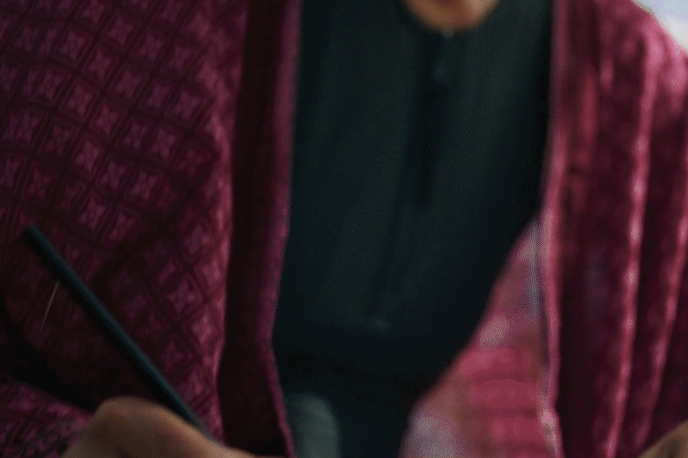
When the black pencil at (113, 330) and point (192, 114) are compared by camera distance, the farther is point (192, 114).
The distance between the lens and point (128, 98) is 0.654 m.
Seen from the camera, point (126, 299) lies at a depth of 0.628 m.
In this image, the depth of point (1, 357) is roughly 0.604 m.
